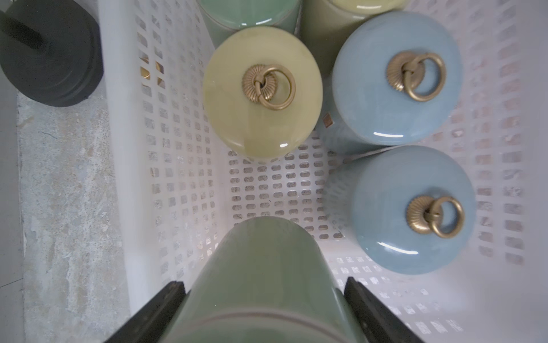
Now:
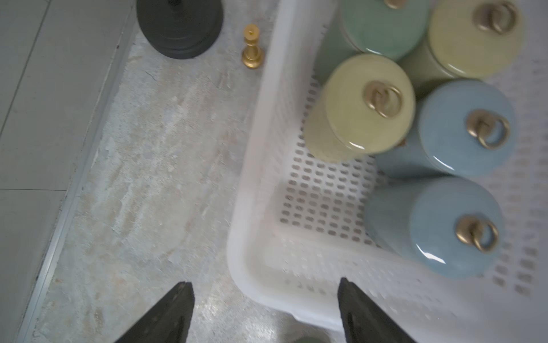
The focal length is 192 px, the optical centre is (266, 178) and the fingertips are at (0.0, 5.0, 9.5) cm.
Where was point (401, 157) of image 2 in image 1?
[335, 135]
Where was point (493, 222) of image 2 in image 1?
[454, 195]
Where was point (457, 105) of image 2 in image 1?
[371, 55]
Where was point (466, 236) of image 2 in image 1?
[422, 222]
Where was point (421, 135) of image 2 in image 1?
[339, 109]
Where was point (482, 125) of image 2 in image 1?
[406, 74]
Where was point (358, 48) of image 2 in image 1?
[229, 26]
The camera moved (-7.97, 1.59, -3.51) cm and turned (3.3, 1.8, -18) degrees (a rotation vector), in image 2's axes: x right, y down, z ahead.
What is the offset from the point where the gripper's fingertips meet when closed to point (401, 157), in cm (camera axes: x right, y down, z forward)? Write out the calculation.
Match in image 1: (335, 135)
Lens distortion: small
With the camera's turn undone = (335, 135) rotated by (-3.3, -1.8, 18) degrees = (336, 169)
Disparity in x = 336 - 401 = -65 px
Pixels from centre = 336 - 266 = 70 px
Depth = (focal length · move right - pixels from centre · move ahead) / disparity = (192 · (-7.97) - 70 · (-3.51)) / (-65) = (-1530.24 - (-245.7)) / (-65) = -1284.54 / (-65) = 19.8 cm
Right of the camera = (x - centre x) · depth / focal length = (401 - 266) · 19.8 / 192 = 13.9 cm
Down from the camera = (y - centre y) · depth / focal length = (157 - 178) · 19.8 / 192 = -2.2 cm
Offset = (right, down, depth) - fingertips = (13.9, -2.2, 19.8) - (0.0, 5.0, 9.5) = (13.9, -7.2, 10.3) cm
If I closed now, would that point be between the fingertips? no
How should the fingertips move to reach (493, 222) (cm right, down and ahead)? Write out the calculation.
Match in image 1: (454, 195)
Lens distortion: small
With the camera's turn undone = (454, 195) rotated by (-3.3, -1.8, 18) degrees = (430, 261)
Disparity in x = 430 - 493 = -63 px
Pixels from centre = 430 - 266 = 164 px
Depth = (focal length · move right - pixels from centre · move ahead) / disparity = (192 · (-7.97) - 164 · (-3.51)) / (-63) = (-1530.24 - (-575.64)) / (-63) = -954.6 / (-63) = 15.2 cm
Right of the camera ≈ 18.0 cm
Down from the camera ≈ 3.2 cm
Offset = (right, down, depth) - fingertips = (18.0, 3.2, 15.2) - (0.0, 5.0, 9.5) = (18.0, -1.8, 5.7) cm
If I closed now, would that point be between the fingertips? no
